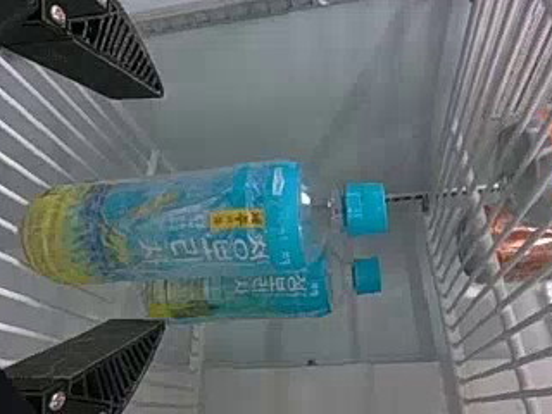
<question>Please work out how wide the blue cap at 364,199 is.</question>
<answer>approx. 2.4 centimetres</answer>
